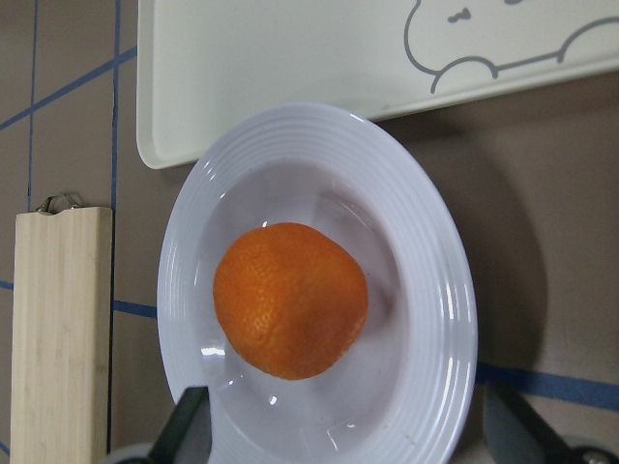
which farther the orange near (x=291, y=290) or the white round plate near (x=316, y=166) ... white round plate
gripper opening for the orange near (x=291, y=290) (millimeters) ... 73
